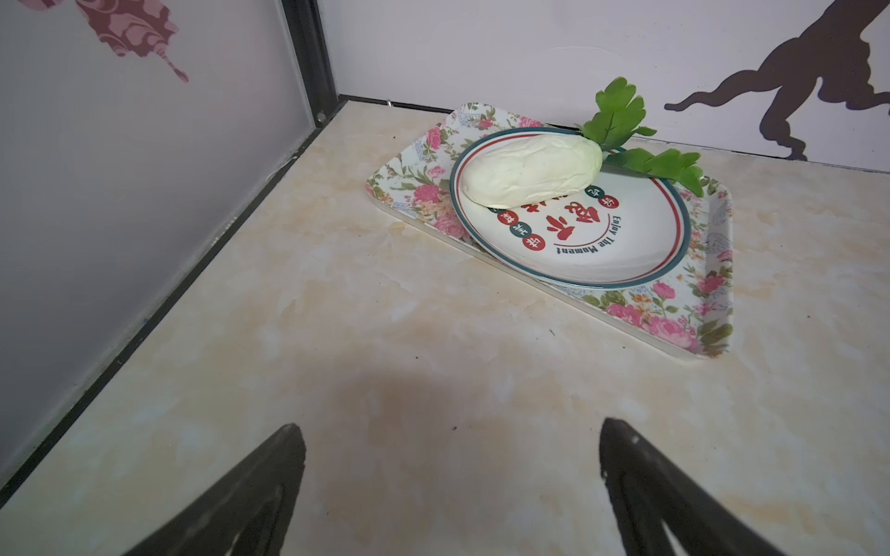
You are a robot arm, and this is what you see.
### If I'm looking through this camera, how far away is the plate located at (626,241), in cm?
25.1 centimetres

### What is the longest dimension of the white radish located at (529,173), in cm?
12.4 centimetres

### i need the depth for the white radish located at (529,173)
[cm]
24.4 centimetres

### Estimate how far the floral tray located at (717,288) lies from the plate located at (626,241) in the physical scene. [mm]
68 millimetres

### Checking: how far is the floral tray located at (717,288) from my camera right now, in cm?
22.9 centimetres

